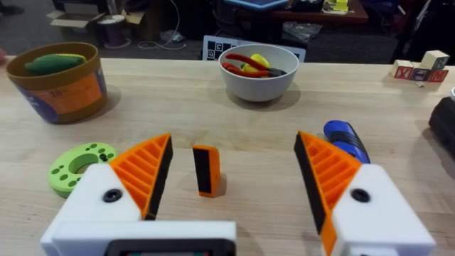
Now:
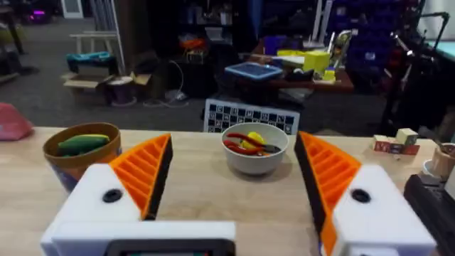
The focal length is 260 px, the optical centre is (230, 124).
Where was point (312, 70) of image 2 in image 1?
[322, 0]
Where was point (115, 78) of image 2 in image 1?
[105, 17]
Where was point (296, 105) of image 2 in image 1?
[300, 45]
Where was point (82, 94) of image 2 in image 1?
[72, 36]
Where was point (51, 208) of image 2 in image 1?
[26, 137]
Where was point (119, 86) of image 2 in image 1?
[110, 25]
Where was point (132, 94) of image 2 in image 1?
[125, 35]
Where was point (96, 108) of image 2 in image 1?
hidden
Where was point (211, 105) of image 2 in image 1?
[209, 42]
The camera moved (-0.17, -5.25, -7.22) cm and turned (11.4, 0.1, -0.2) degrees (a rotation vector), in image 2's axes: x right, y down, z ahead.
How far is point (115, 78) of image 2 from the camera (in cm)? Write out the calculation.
Same point in image 1: (105, 17)
Lens distortion: small
Corrected for the turn = (105, 17) rotated by (-11.4, -0.1, 0.2) degrees = (112, 73)
Disparity in y = 73 - 78 = -5 px, too small to triangulate
Depth ≈ 333.0 cm
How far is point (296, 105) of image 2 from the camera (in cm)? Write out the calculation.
Same point in image 1: (300, 45)
Lens distortion: small
Corrected for the turn = (300, 45) rotated by (-11.4, -0.1, 0.2) degrees = (297, 99)
Disparity in y = 99 - 105 = -6 px, too small to triangulate
Depth ≈ 306.0 cm
